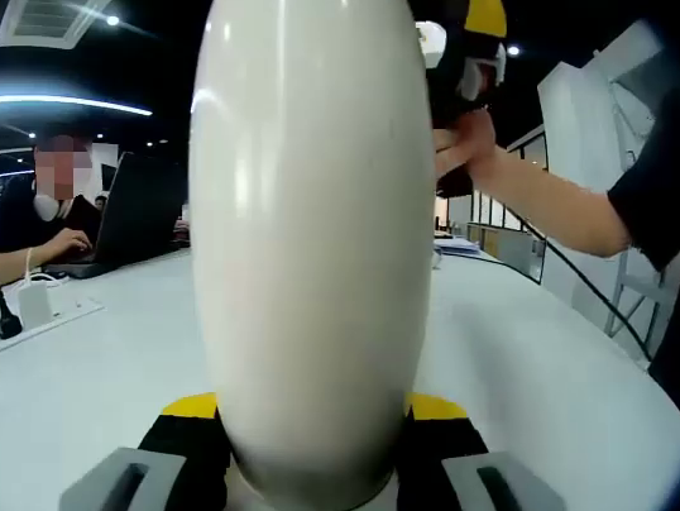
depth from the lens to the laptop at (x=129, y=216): 16 in.
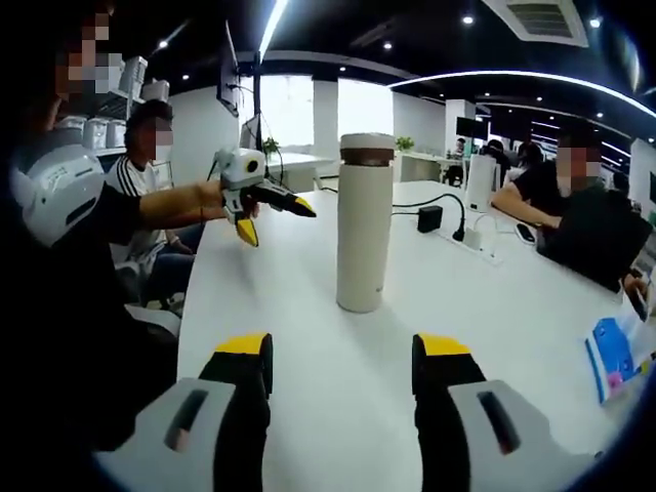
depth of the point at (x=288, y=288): 13 in.
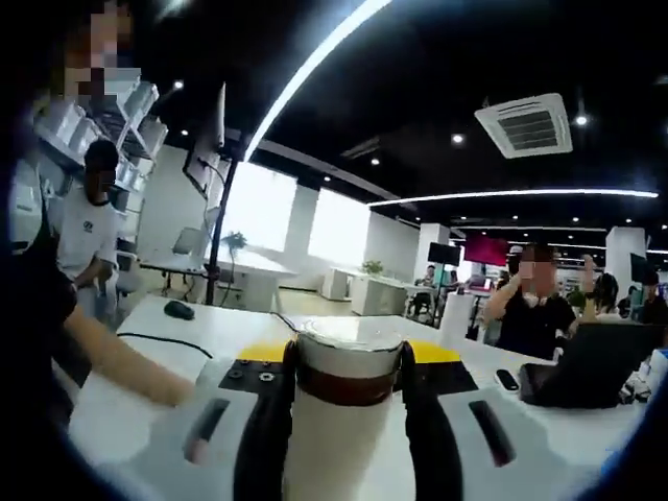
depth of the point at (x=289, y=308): 133 in.
